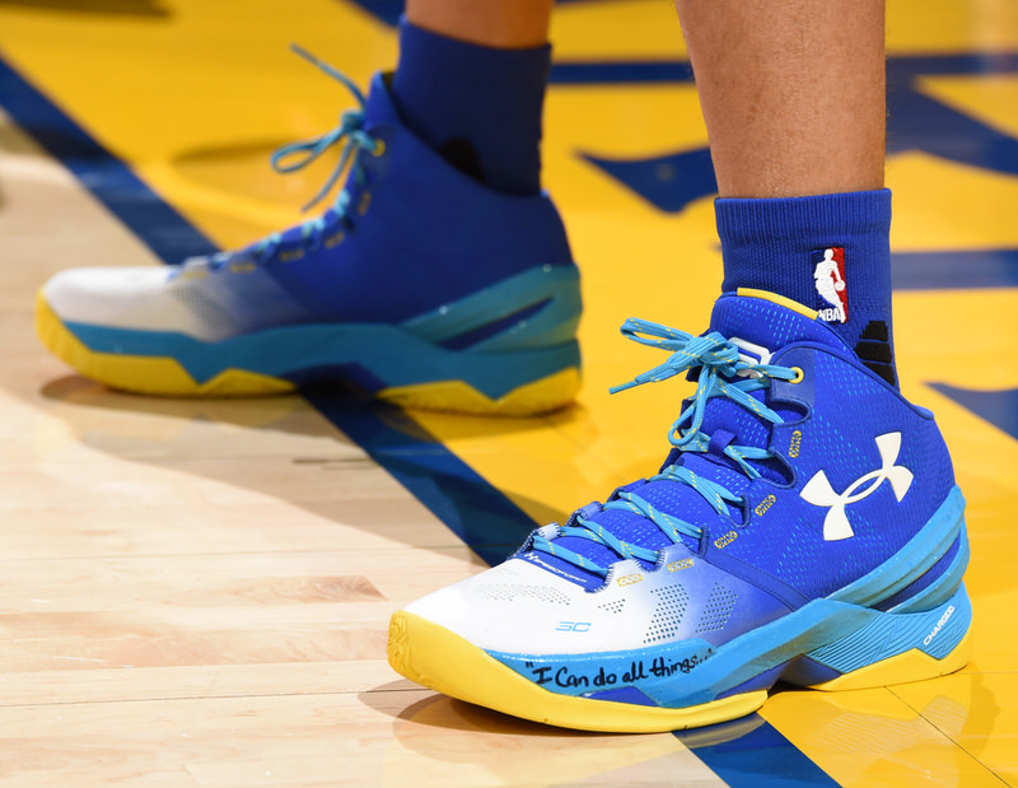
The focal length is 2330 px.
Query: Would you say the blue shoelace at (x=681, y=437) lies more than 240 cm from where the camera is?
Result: no
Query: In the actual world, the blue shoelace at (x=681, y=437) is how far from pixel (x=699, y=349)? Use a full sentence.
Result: The real-world distance between the blue shoelace at (x=681, y=437) and pixel (x=699, y=349) is approximately 6.7 cm.
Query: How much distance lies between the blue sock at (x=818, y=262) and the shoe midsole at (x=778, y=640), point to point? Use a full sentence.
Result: The vector from the blue sock at (x=818, y=262) to the shoe midsole at (x=778, y=640) has a length of 18.4 cm.
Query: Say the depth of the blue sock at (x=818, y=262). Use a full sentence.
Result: The depth of the blue sock at (x=818, y=262) is 113.5 cm.
